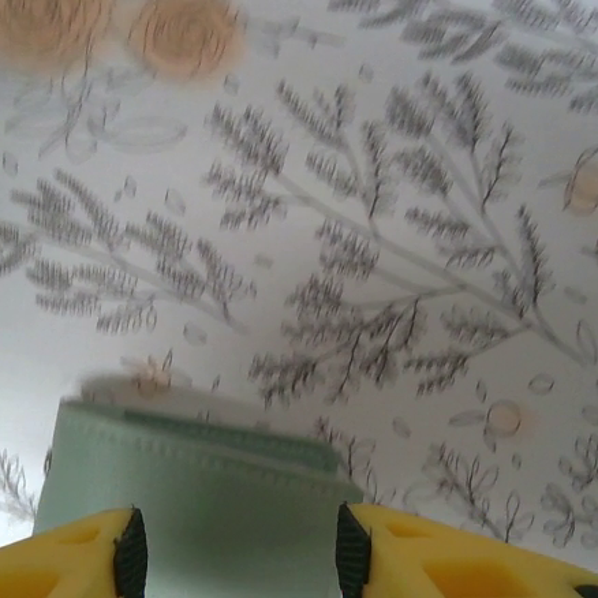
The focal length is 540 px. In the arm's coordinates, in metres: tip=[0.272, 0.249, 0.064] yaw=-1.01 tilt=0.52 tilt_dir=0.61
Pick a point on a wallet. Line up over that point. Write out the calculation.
Wallet: at (206, 478)
Going straight down, the gripper lands at: (245, 490)
Error right in the picture ≈ -0.009 m
Error up in the picture ≈ 0.003 m
Picture right, in the arm's axes = (cos(yaw), sin(yaw)) = (cos(-1.01), sin(-1.01)) = (0.532, -0.847)
Picture up, in the arm's axes = (-sin(yaw), cos(yaw)) = (0.847, 0.532)
Move = error right × picture right + error up × picture up = -0.009 × (0.532, -0.847) + 0.003 × (0.847, 0.532) = (-0.002, 0.009) m
Target = tip + move = (0.272, 0.249) + (-0.002, 0.009) = (0.270, 0.258) m
Distance to move = √((-0.002)² + 0.009²) = 0.009 m
Already lined up (within 0.02 m)? 0.009 < 0.02, so yes
